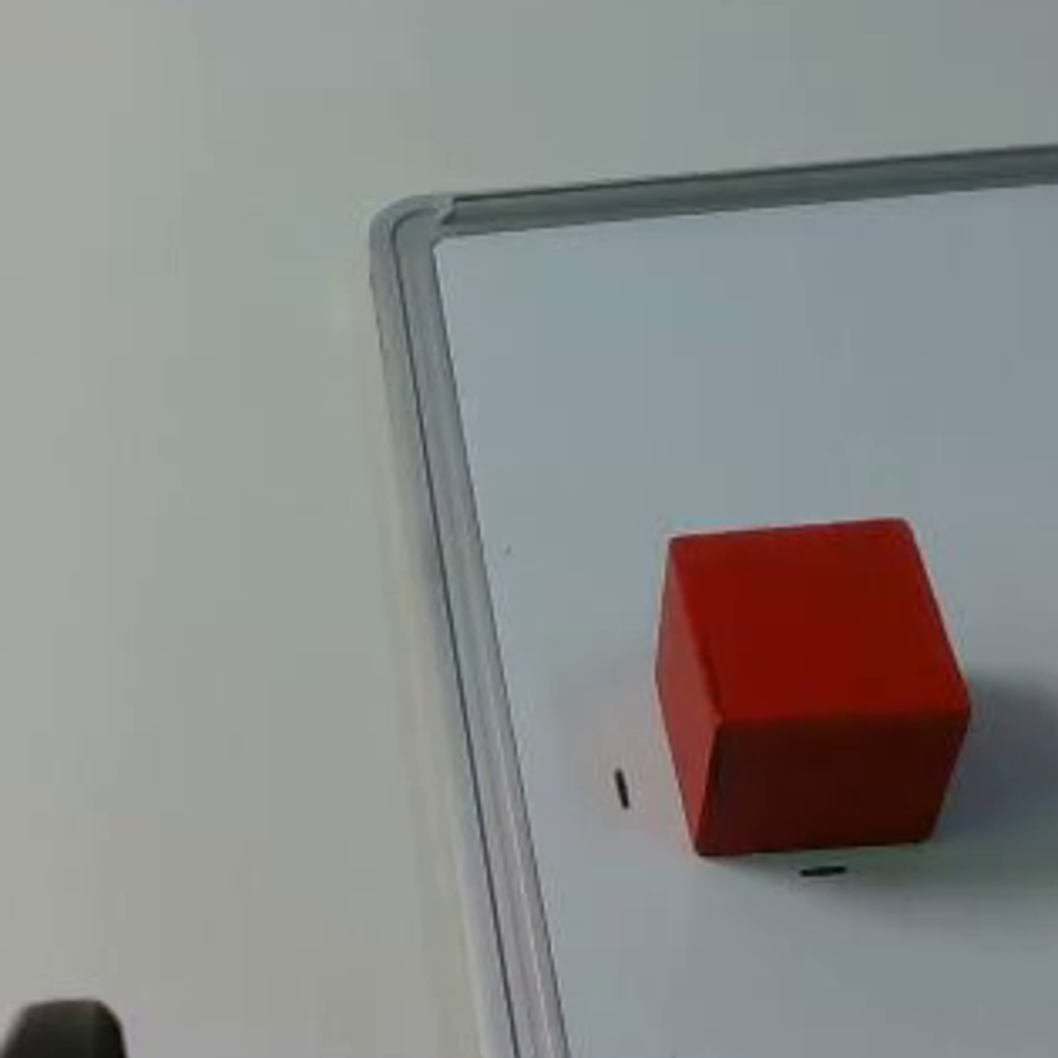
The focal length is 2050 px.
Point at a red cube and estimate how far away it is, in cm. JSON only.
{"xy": [814, 686], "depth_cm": 40.8}
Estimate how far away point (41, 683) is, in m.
0.495
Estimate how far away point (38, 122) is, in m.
0.646
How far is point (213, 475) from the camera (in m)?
0.537
